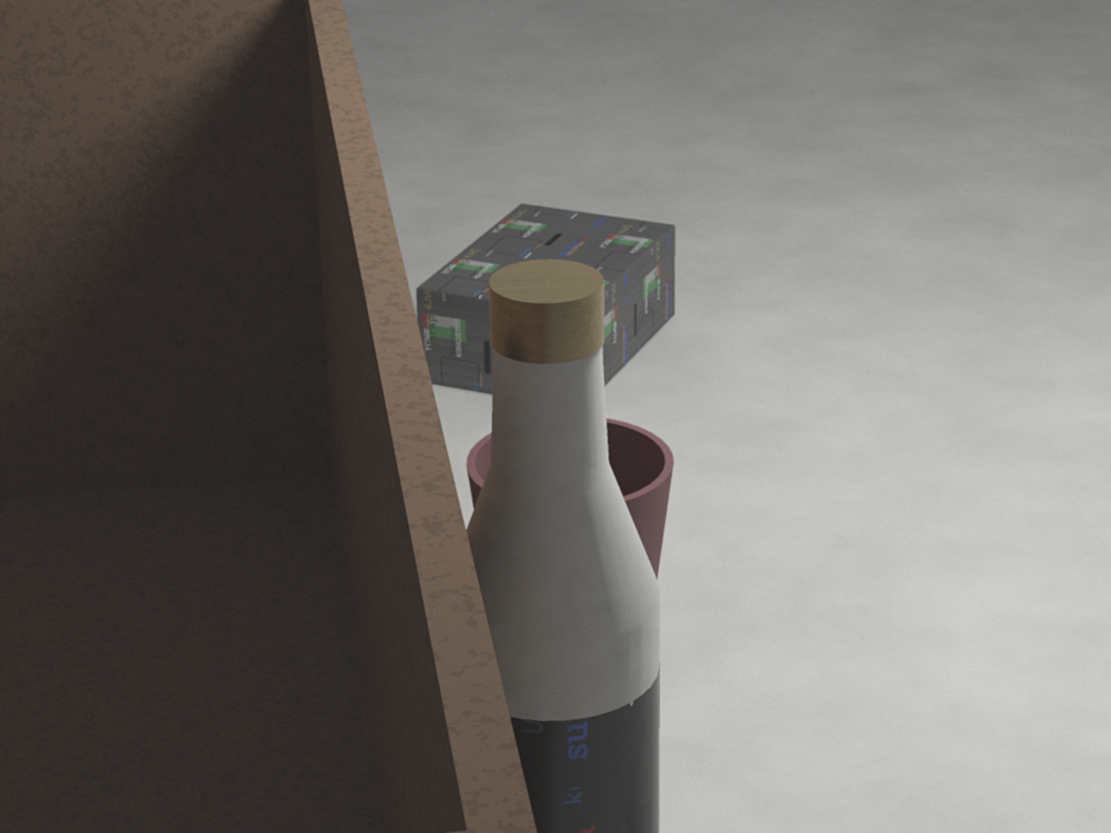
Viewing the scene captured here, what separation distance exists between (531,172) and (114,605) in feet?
1.684

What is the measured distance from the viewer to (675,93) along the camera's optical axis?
1.515m

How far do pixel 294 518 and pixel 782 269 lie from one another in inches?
13.77

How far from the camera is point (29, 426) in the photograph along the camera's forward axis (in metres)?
1.019

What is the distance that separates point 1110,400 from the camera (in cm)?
111.1

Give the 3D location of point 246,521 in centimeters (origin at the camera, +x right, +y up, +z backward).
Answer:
(-12.7, -4.3, -101.2)

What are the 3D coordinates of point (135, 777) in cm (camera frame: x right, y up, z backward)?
(-14.4, -12.4, -84.4)

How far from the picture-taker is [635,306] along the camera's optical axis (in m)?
1.151

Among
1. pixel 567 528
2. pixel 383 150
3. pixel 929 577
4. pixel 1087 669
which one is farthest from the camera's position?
pixel 383 150

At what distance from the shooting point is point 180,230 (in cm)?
99.2

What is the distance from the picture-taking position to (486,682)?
0.486 meters

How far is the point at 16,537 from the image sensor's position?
100.2cm

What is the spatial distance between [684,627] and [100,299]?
0.897ft

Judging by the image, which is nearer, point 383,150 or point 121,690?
point 121,690

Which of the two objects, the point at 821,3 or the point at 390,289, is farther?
the point at 821,3

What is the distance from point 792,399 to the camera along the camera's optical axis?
1.117 metres

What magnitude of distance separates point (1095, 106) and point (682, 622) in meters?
0.664

